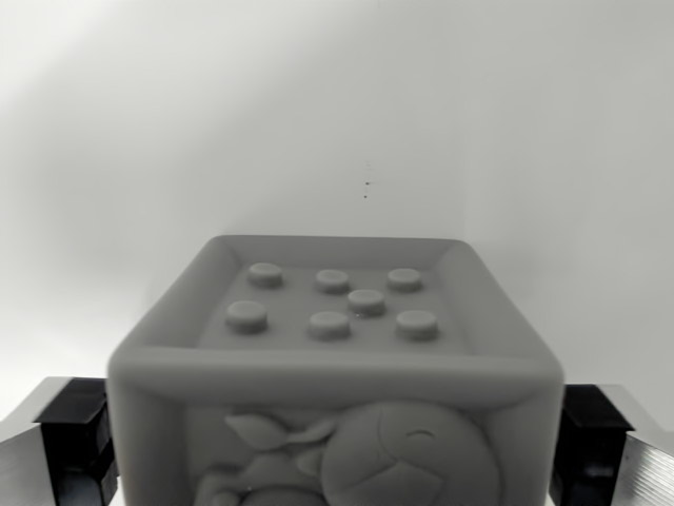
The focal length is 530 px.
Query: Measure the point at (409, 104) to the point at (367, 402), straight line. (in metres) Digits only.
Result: 0.063
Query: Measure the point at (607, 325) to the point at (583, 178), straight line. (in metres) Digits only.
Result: 0.034
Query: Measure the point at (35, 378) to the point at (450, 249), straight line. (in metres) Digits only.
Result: 0.099
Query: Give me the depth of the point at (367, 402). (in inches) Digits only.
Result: 2.7
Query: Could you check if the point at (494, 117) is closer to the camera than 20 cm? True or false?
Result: True
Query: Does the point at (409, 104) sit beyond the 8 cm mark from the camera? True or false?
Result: True
